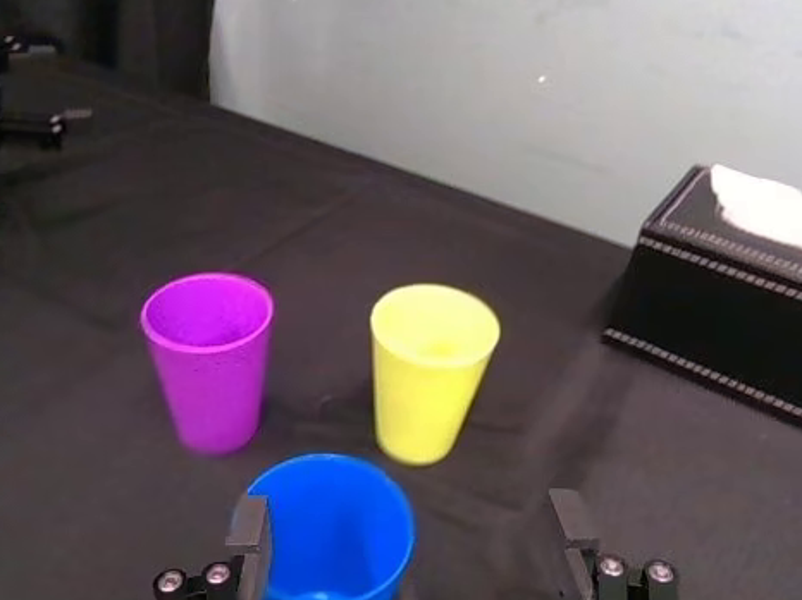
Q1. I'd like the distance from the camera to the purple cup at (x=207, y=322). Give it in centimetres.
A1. Approximately 37.2 cm.

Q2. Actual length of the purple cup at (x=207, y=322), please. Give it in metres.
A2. I make the purple cup at (x=207, y=322) about 0.095 m.

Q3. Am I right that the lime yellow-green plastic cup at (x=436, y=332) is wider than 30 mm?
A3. Yes.

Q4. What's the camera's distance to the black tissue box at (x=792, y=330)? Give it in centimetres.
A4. About 38.9 cm.

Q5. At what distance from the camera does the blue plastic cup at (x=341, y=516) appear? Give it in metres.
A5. The camera is 0.282 m from the blue plastic cup at (x=341, y=516).

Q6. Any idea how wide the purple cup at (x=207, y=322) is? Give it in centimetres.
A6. 5.4 cm

